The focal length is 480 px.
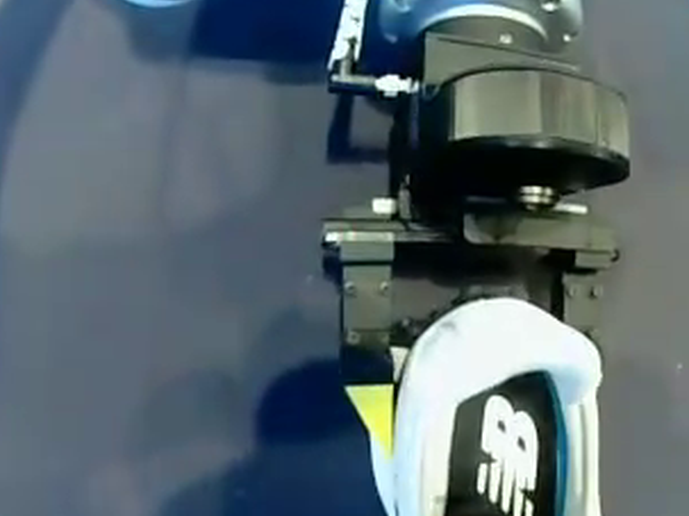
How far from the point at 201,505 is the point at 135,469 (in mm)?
43

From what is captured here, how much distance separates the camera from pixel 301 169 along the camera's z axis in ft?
0.875

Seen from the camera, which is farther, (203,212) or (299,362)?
(203,212)

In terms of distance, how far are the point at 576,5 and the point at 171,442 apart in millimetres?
292

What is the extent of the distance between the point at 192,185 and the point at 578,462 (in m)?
0.241

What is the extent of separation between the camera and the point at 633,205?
0.873 ft

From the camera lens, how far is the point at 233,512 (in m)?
0.220

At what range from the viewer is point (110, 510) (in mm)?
220

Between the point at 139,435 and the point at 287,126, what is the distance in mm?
188

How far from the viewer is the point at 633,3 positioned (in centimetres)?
31.6

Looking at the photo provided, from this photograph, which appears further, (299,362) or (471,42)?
(299,362)

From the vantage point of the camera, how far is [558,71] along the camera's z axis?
0.424 feet

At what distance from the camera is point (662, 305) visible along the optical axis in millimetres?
250

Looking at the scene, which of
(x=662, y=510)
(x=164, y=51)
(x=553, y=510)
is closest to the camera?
(x=553, y=510)

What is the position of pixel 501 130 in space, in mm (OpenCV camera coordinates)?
(43, -39, 131)

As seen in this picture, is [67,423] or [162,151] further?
[162,151]

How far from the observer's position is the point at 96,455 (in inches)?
8.97

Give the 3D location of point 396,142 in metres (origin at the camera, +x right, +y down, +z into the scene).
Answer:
(0.028, -0.068, 0.271)

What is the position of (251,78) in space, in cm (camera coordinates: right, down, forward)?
(-6.1, -11.4, 28.3)

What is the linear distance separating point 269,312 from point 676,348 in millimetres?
245

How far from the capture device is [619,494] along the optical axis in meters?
0.221

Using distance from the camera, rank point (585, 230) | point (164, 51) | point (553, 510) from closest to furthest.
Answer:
1. point (553, 510)
2. point (585, 230)
3. point (164, 51)

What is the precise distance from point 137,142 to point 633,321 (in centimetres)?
32.0
